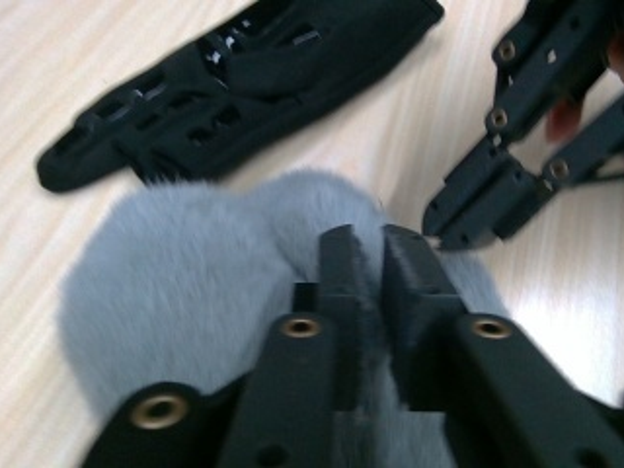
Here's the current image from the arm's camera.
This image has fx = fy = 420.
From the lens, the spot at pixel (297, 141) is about 22.2 centimeters away.
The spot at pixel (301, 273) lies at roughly 13.5 centimeters from the camera.
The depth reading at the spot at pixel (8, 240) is 19.8 centimeters.
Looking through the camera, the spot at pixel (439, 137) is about 22.1 centimeters away.
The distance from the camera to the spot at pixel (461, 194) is 14.6 centimeters.
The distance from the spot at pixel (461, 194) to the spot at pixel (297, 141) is 10.3 centimeters.
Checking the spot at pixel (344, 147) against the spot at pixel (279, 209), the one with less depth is the spot at pixel (279, 209).
